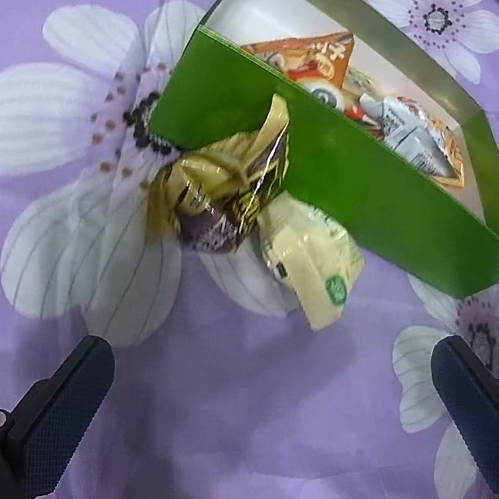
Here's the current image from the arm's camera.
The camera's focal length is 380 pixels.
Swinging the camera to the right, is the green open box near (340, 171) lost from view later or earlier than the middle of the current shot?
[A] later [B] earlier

[A] later

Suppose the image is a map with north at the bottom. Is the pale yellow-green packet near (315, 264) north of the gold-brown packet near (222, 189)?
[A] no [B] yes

[B] yes

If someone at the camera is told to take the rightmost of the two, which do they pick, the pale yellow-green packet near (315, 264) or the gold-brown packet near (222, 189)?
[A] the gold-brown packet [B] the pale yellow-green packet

[B] the pale yellow-green packet

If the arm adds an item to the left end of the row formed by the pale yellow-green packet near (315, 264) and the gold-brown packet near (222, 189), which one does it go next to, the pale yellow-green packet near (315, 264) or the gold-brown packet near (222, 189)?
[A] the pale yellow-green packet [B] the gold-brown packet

[B] the gold-brown packet

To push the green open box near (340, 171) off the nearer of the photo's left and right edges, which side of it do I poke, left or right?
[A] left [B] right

[A] left

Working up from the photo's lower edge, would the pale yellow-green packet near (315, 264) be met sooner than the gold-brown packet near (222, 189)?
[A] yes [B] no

[A] yes

